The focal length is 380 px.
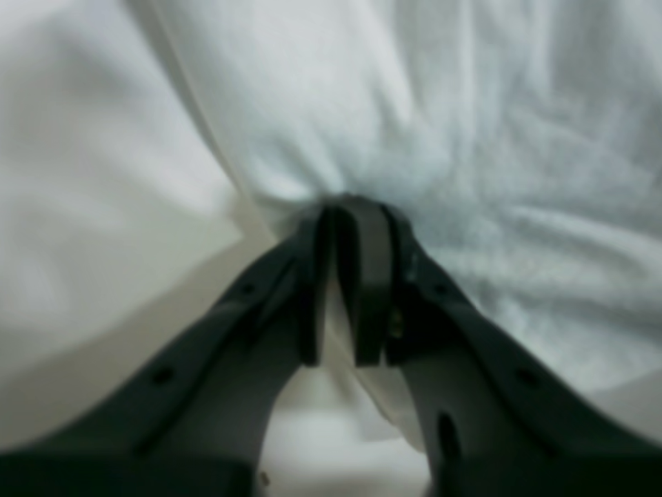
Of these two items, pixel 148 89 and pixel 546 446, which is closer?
pixel 546 446

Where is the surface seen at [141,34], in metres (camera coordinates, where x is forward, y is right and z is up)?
(0.104, -0.051, 0.058)

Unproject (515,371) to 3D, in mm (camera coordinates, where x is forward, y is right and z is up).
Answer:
(61, 31, -21)

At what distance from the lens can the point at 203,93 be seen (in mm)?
107

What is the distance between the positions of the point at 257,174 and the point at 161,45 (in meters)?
0.04

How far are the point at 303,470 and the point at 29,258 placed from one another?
105 mm

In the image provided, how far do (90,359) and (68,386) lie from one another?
0.01m

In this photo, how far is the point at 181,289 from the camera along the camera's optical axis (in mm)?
114

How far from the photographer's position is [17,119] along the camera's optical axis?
4.17 inches

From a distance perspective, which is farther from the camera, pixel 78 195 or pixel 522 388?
pixel 78 195

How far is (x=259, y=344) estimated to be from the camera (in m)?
0.08

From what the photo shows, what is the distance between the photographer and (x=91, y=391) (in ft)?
0.40

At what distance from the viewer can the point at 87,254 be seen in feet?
0.37

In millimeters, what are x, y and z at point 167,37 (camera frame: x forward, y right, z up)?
(105, -44, 57)

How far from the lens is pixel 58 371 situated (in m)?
0.12

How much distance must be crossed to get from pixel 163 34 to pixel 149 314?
8.0 cm

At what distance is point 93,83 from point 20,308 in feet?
0.23

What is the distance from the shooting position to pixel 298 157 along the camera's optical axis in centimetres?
11.2

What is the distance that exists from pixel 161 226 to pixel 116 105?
35mm

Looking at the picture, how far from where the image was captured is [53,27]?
103 mm
